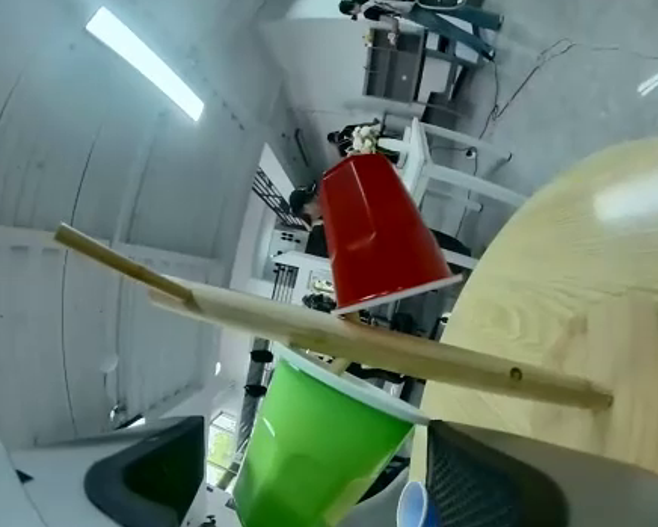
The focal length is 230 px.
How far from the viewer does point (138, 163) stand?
4.840 ft

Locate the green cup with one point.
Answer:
(316, 455)

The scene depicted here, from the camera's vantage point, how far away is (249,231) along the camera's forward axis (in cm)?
320.4

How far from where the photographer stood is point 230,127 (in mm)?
2332

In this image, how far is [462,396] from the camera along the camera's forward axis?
0.348 metres

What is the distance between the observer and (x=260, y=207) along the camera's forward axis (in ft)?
10.610

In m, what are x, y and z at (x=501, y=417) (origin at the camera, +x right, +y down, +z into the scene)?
(0.249, 0.200, 0.233)

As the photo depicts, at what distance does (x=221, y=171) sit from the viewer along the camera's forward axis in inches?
96.15

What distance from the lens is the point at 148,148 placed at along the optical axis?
4.993 ft

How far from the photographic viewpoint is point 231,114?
7.468 feet
